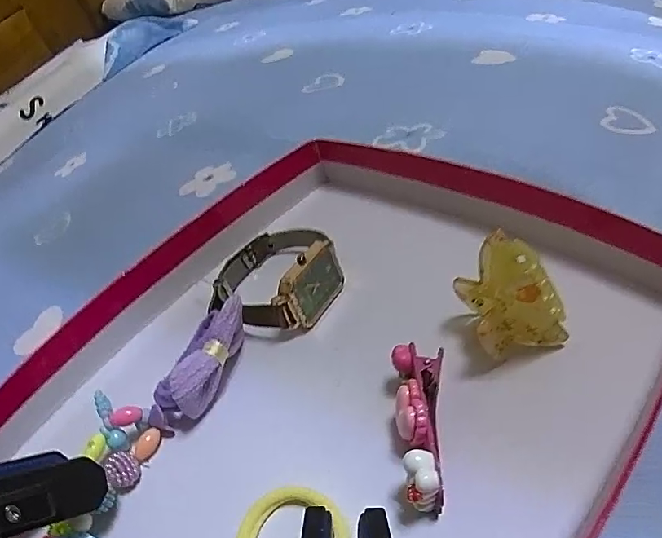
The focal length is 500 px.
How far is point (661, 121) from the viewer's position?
27.1 cm

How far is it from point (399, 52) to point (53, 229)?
0.339 metres

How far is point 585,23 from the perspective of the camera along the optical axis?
436 millimetres

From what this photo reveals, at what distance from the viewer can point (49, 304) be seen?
283mm

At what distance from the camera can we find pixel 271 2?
2.676 ft

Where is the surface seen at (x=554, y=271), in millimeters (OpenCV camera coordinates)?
(93, -3, 196)

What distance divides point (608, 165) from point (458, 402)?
0.569ft

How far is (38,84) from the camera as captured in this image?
0.762m

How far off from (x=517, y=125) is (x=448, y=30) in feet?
0.765

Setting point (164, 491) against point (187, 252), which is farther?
point (187, 252)

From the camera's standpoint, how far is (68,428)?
0.193m

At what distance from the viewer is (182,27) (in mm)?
863

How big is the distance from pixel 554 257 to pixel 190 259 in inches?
6.70

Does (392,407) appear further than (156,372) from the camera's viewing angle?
No

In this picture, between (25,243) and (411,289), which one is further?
(25,243)

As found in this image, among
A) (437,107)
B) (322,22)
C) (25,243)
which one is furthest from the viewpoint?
(322,22)

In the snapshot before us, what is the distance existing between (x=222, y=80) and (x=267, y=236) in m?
0.351

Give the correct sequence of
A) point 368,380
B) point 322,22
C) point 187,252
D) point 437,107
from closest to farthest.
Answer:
point 368,380
point 187,252
point 437,107
point 322,22

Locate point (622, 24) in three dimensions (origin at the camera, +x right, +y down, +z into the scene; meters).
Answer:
(0.299, -0.282, 0.427)

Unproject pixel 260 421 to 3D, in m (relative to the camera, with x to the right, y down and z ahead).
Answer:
(-0.026, 0.054, 0.174)

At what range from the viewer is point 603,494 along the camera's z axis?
0.120 metres

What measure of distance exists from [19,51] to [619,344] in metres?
1.288

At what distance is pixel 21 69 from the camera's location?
96.8 cm
